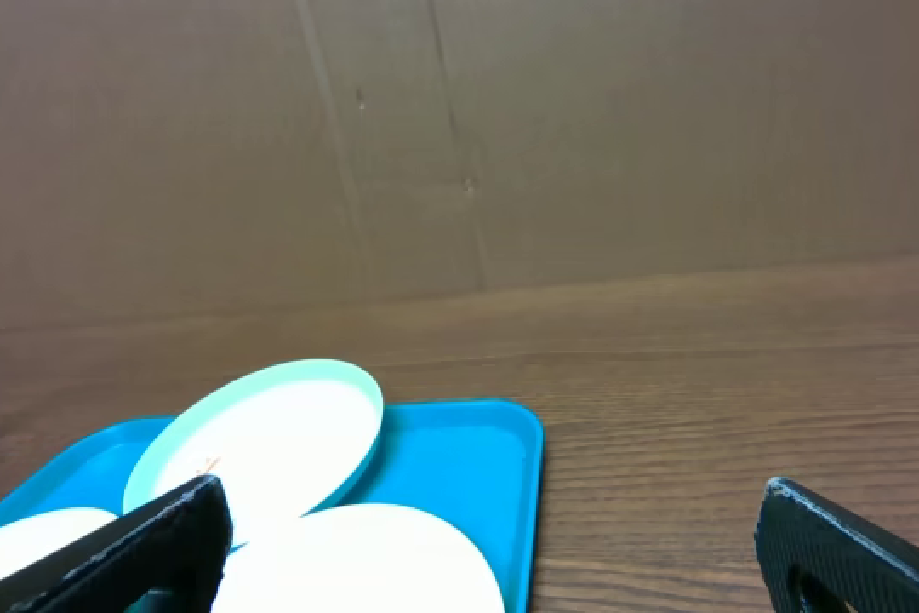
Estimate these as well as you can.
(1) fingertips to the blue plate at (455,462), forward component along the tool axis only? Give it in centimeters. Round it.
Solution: 24
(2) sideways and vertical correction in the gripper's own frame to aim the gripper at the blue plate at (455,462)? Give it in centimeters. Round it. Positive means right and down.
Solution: [-3, 19]
